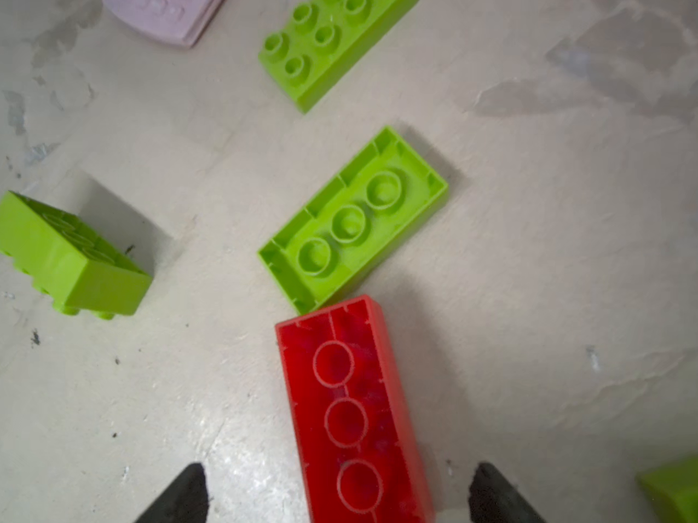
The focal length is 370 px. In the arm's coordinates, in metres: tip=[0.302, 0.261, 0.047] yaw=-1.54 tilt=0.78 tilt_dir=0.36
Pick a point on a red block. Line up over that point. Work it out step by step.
Red block: at (358, 449)
Going straight down, the gripper lands at: (345, 485)
Error right in the picture: about 0.003 m
Error up in the picture: about 0.009 m
Picture right, in the arm's axes = (cos(yaw), sin(yaw)) = (cos(-1.54), sin(-1.54)) = (0.031, -1.000)
Picture up, in the arm's axes = (-sin(yaw), cos(yaw)) = (1.000, 0.031)
Move = error right * picture right + error up * picture up = 0.003 * (0.031, -1.000) + 0.009 * (1.000, 0.031) = (0.009, -0.003) m
Goal = tip + move = (0.302, 0.261) + (0.009, -0.003) = (0.311, 0.258) m
Length of the move = sqrt(0.009^2 + (-0.003)^2) = 0.009 m
Lined up before the move (within 0.02 m)? 0.009 < 0.02, so yes
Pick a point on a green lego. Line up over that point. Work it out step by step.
Green lego: at (77, 269)
Going straight down, the gripper lands at: (345, 485)
Error right in the picture: about -0.099 m
Error up in the picture: about 0.065 m
Picture right, in the arm's axes = (cos(yaw), sin(yaw)) = (cos(-1.54), sin(-1.54)) = (0.031, -1.000)
Picture up, in the arm's axes = (-sin(yaw), cos(yaw)) = (1.000, 0.031)
Move = error right * picture right + error up * picture up = -0.099 * (0.031, -1.000) + 0.065 * (1.000, 0.031) = (0.062, 0.101) m
Goal = tip + move = (0.302, 0.261) + (0.062, 0.101) = (0.364, 0.362) m
Length of the move = sqrt(0.062^2 + 0.101^2) = 0.119 m
Lined up before the move (within 0.02 m)? 0.119 >= 0.02, so no
